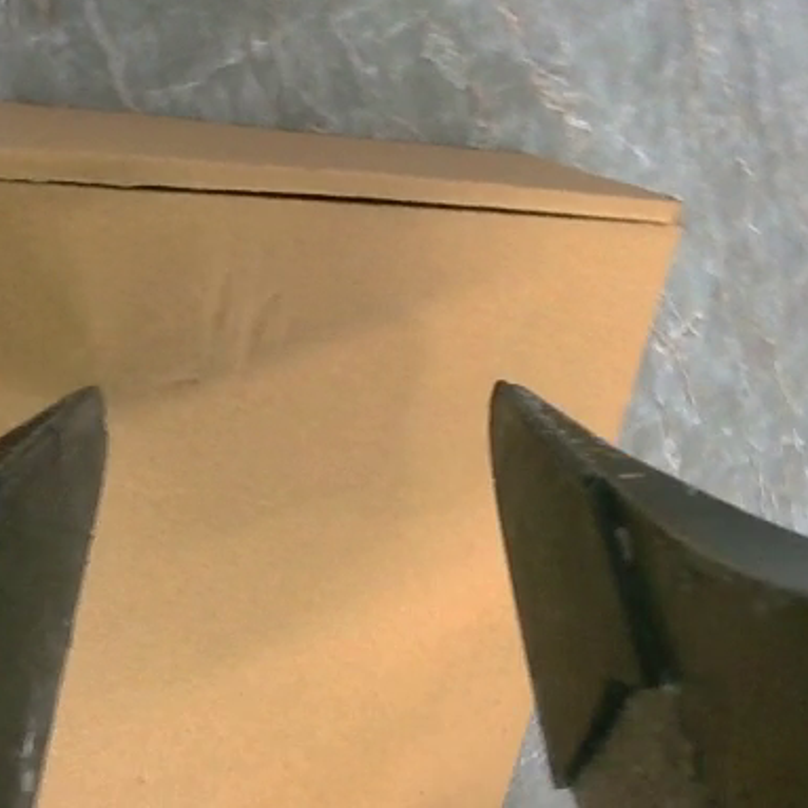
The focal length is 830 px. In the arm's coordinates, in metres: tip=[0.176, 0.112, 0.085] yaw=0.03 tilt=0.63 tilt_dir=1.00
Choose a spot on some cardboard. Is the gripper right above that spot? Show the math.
Cardboard: at (296, 311)
Where the gripper would land: (267, 381)
Error right in the picture: about 0.005 m
Error up in the picture: about 0.015 m
Picture right, in the arm's axes = (cos(yaw), sin(yaw)) = (cos(0.03), sin(0.03)) = (1.000, 0.030)
Picture up, in the arm's axes = (-sin(yaw), cos(yaw)) = (-0.030, 1.000)
Move = error right * picture right + error up * picture up = 0.005 * (1.000, 0.030) + 0.015 * (-0.030, 1.000) = (0.005, 0.015) m
Target = tip + move = (0.176, 0.112) + (0.005, 0.015) = (0.181, 0.127) m
Length of the move = sqrt(0.005^2 + 0.015^2) = 0.016 m
Lined up (within 0.02 m)? 0.016 < 0.02, so yes
